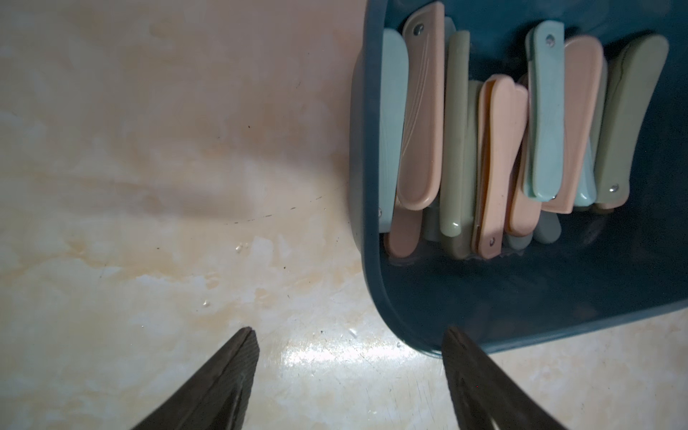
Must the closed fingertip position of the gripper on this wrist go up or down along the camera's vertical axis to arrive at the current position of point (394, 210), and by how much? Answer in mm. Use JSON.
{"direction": "up", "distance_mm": 50}

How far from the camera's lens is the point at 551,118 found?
0.136m

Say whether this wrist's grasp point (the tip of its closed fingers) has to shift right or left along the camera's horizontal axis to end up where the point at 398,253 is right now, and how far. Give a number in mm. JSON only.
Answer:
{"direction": "right", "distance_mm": 31}

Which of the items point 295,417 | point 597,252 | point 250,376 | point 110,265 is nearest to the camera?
point 250,376

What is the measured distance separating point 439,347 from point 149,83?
0.553 feet

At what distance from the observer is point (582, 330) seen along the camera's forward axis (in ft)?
0.385

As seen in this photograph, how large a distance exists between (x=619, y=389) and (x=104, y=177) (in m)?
0.457

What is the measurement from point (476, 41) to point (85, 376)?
0.899 feet

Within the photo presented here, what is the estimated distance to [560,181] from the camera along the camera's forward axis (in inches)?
5.57

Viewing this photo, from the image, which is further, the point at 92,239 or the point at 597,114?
the point at 597,114

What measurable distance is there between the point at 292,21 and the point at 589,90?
17.1 centimetres

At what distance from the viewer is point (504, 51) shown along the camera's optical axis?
15.0cm

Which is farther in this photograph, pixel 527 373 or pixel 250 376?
pixel 527 373

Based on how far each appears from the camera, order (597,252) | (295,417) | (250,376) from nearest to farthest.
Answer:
(250,376), (295,417), (597,252)

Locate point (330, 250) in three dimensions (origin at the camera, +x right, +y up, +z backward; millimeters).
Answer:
(-9, -23, -146)

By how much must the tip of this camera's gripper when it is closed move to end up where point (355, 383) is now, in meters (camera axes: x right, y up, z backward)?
(0.007, -0.061, -0.069)

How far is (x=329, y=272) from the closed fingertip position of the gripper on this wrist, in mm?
55

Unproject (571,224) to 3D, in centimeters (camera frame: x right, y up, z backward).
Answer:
(17.7, -1.1, -18.8)

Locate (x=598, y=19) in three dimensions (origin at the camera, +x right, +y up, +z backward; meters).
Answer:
(0.143, 0.100, -0.135)

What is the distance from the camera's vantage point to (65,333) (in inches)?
4.65

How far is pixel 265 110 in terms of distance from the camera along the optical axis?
0.413 ft

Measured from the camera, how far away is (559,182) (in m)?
0.141

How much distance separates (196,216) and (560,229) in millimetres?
244

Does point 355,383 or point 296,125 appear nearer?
point 296,125

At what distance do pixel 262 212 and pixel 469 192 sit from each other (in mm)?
117

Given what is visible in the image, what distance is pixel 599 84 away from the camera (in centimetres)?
15.2

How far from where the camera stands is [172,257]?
125 millimetres
